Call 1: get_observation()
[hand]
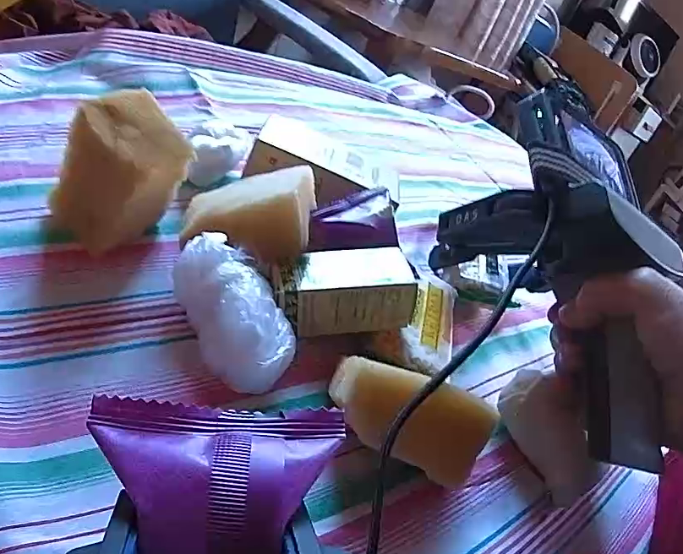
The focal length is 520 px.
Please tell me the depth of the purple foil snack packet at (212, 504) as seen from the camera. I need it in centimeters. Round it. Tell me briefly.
Approximately 9 centimeters.
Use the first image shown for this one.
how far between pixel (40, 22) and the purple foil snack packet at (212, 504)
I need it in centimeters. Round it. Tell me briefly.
About 66 centimeters, straight-line.
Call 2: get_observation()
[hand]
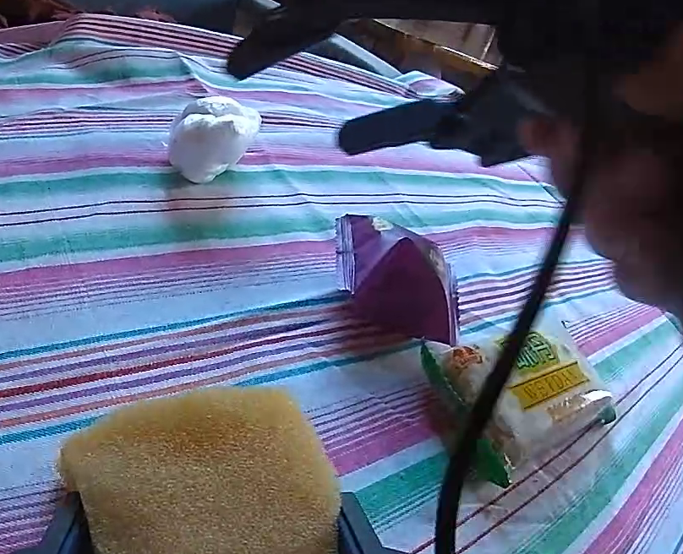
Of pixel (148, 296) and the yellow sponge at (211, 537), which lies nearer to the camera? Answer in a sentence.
Pretty sure it's the yellow sponge at (211, 537).
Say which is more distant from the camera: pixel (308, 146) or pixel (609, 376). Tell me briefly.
Farther: pixel (308, 146)
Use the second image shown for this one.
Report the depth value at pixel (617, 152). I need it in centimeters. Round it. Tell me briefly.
13 centimeters or so.
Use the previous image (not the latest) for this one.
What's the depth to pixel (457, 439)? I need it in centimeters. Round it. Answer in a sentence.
It's 21 centimeters away.
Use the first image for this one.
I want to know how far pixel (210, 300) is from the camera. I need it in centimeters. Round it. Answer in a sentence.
I'd estimate 22 centimeters.
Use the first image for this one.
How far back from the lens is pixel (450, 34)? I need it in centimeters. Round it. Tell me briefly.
146 centimeters or so.
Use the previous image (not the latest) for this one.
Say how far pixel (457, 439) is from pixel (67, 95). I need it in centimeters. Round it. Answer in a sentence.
The distance is about 37 centimeters.
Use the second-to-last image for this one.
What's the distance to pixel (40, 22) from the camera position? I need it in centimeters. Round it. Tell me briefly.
Depth: 52 centimeters.
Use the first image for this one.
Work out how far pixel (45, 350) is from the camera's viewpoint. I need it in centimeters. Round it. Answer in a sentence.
It's 19 centimeters away.
